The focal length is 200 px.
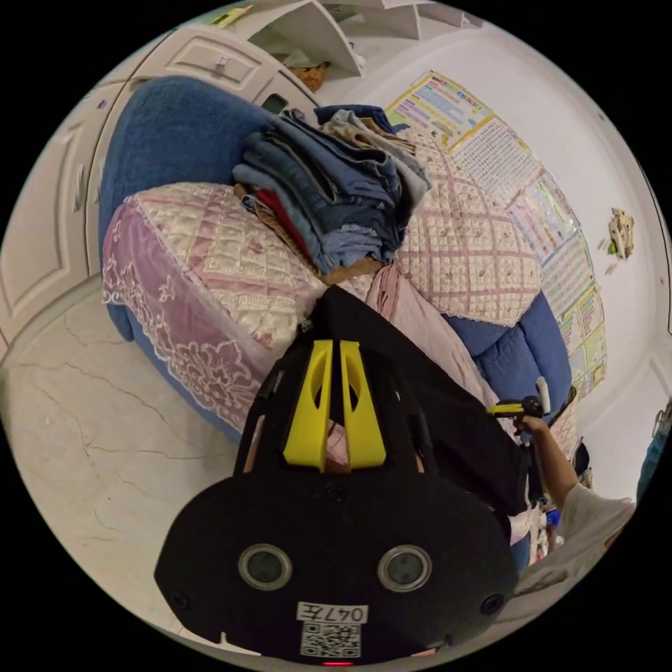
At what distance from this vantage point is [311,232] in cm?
83.4

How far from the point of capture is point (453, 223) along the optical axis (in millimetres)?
1634

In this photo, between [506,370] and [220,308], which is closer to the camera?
[220,308]

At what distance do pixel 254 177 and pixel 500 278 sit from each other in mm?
2444

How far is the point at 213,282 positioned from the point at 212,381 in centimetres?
33.5

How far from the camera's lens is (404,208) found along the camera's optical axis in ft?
3.374

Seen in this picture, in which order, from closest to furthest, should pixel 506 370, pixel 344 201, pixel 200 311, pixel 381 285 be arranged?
pixel 200 311 → pixel 344 201 → pixel 381 285 → pixel 506 370

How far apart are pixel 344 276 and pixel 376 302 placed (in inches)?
9.48

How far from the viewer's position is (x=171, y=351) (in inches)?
23.62

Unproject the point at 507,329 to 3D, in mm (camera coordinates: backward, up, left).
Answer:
(-1976, 182, -2135)

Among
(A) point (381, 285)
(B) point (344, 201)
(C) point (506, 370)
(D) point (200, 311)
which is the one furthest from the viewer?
(C) point (506, 370)

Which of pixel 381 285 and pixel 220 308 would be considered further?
pixel 381 285

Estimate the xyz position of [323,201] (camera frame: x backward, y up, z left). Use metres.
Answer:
(-0.738, 0.624, 0.077)

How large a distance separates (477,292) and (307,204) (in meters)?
1.898

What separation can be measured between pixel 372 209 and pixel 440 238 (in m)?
1.216

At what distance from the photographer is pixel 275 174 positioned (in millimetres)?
750

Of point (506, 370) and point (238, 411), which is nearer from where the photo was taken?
point (238, 411)

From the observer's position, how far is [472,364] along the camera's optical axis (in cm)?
199.9

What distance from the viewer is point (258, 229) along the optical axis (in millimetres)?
837

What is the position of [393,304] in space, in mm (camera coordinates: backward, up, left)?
(-1270, 263, -355)

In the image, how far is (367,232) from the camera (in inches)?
40.51

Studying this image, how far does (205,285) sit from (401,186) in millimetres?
1111

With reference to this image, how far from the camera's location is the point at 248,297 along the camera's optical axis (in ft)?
1.979
